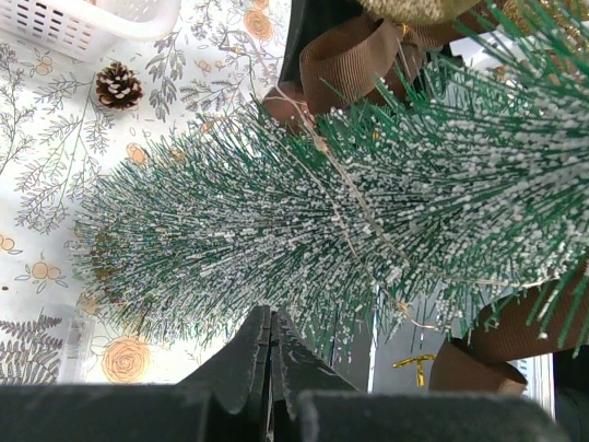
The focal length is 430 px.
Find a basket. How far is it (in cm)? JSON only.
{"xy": [62, 32], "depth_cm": 32.0}
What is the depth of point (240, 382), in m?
0.09
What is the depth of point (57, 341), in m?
0.32
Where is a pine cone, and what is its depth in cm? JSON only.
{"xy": [118, 90], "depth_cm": 35.8}
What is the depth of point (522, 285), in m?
0.12
